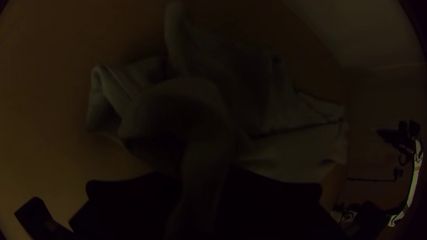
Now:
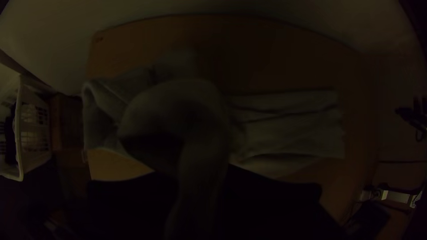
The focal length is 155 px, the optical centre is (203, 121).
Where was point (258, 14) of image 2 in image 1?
out of view
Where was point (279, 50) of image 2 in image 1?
[270, 20]
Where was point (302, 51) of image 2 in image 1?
[296, 36]
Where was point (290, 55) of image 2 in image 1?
[283, 32]
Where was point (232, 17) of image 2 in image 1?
out of view
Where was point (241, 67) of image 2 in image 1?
[211, 15]
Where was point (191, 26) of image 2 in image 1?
out of view
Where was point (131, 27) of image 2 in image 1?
out of view
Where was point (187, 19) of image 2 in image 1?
out of view
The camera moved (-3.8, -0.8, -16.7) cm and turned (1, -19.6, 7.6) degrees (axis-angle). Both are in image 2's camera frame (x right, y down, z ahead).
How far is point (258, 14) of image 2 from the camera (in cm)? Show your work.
Same point in image 1: out of view, so can't triangulate
Depth by eye: about 34.4 cm
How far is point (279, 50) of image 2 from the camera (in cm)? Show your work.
Same point in image 1: (270, 20)
Lens distortion: too large to triangulate
Depth by eye: about 32.8 cm
